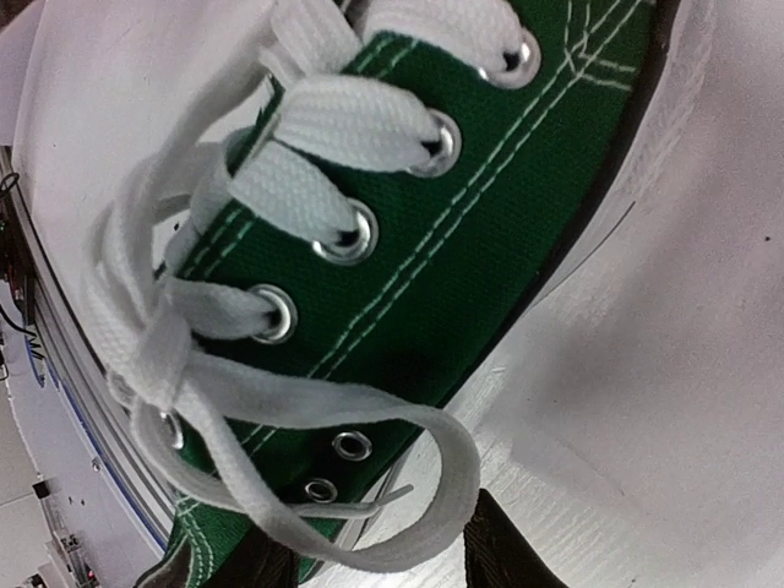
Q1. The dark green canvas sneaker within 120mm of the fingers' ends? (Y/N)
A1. Y

